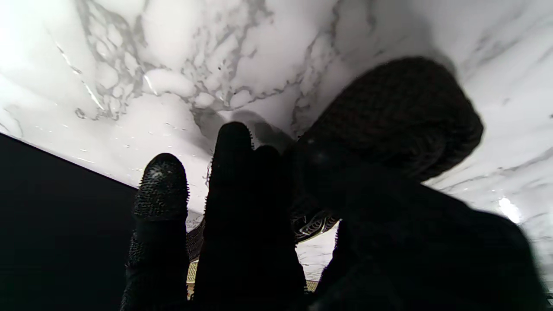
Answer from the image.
Tell me the depth offset from the spot at pixel (32, 231) to the spot at pixel (90, 189). 30 mm
Estimate depth: the spot at pixel (194, 84). 106 mm
Am I right that the spot at pixel (498, 152) is closer to the camera than the spot at pixel (347, 122), or not? True or false? false
How far does the spot at pixel (416, 106) lie from the point of view of this shot? 85 mm
Tell me if the spot at pixel (154, 188) is beyond 70 mm from the camera. True or false? true
What distance separates the spot at pixel (498, 152) from the spot at pixel (32, 231)? 275 mm
